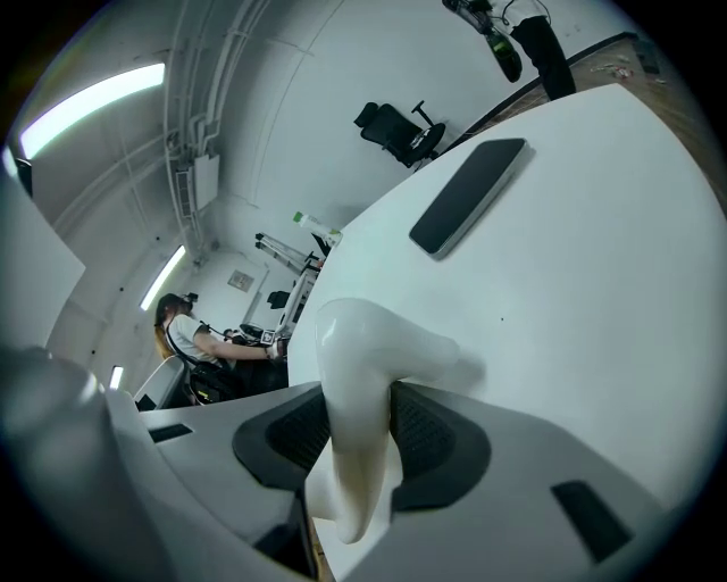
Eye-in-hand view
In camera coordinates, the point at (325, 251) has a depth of 2.594 meters.
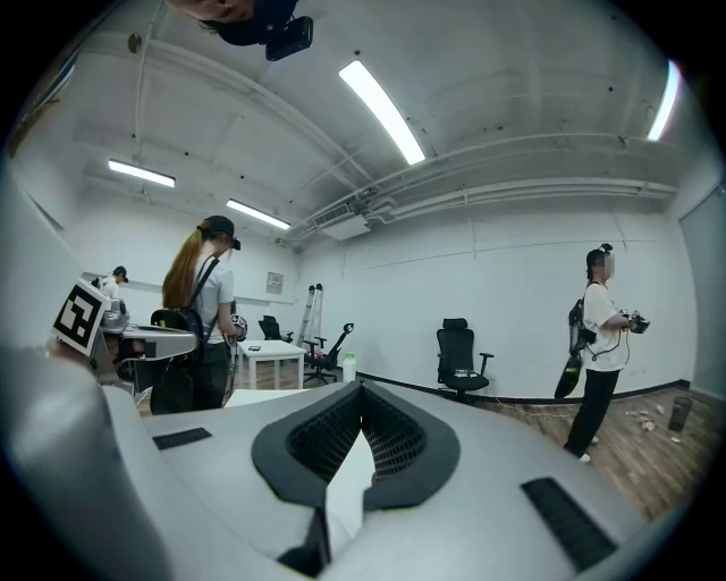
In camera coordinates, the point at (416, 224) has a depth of 2.913 meters.
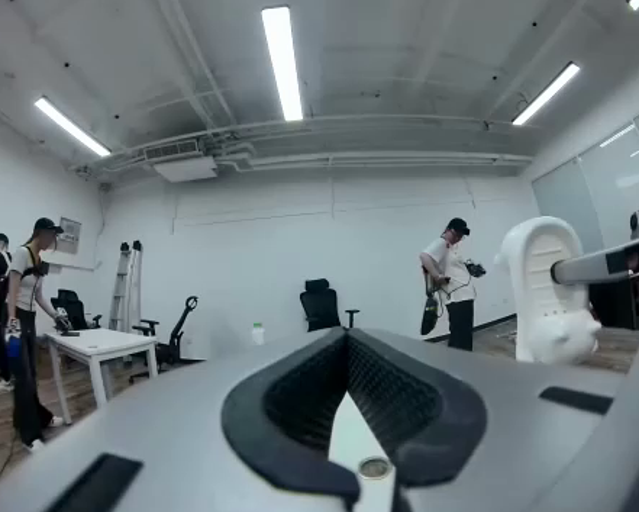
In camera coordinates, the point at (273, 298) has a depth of 3.135 meters.
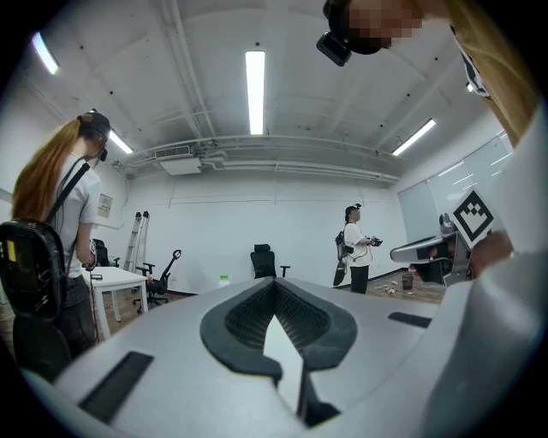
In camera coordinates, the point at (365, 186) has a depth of 3.430 meters.
